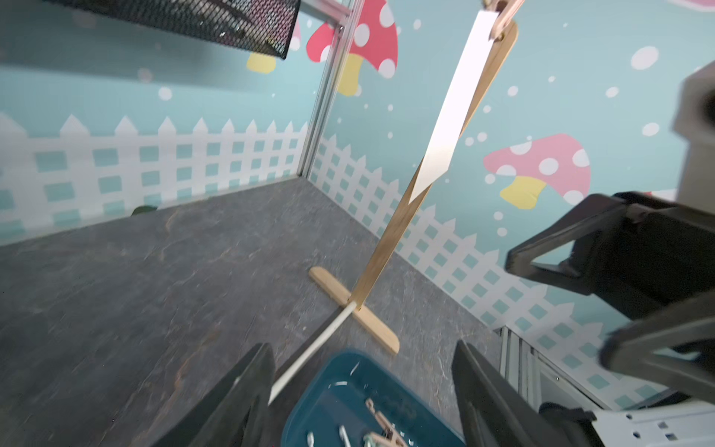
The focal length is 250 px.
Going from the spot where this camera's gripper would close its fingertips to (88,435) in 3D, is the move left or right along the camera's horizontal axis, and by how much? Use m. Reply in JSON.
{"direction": "left", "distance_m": 0.274}

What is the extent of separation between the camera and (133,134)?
1.409 ft

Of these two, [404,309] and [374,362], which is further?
[404,309]

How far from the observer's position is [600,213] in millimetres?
156

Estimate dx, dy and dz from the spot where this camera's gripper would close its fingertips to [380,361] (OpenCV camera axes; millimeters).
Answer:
(33, 188, 344)

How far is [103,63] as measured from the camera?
1.178 ft

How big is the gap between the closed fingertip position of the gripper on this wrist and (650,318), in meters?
0.12

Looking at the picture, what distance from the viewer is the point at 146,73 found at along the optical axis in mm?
403

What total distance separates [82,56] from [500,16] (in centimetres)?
51.5

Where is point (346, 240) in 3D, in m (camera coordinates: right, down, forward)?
(-0.037, 0.057, 0.660)

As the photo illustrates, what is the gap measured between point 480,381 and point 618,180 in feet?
1.95

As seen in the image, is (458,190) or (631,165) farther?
(458,190)

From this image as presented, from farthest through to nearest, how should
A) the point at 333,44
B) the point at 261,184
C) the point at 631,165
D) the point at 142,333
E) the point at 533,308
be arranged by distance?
the point at 261,184, the point at 333,44, the point at 533,308, the point at 631,165, the point at 142,333

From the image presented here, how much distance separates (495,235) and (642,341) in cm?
54.5

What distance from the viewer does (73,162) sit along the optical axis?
38.6cm

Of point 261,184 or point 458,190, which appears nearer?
point 458,190

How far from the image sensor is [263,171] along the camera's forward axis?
28.44 inches

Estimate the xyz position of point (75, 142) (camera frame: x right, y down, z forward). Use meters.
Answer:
(-0.432, -0.106, 0.376)

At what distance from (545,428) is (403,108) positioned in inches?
25.77

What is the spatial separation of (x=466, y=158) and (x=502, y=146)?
77 mm

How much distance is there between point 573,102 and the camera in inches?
18.42

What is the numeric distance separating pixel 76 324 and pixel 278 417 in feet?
0.91

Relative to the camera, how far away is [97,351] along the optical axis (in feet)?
0.99

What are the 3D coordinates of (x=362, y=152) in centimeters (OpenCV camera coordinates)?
(0.5, -17.7, 73.6)

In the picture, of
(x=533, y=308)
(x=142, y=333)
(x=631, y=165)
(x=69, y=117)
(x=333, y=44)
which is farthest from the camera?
(x=333, y=44)

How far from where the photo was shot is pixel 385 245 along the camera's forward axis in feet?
1.33

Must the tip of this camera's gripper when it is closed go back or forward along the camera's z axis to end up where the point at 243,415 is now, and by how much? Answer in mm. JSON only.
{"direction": "back", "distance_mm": 25}
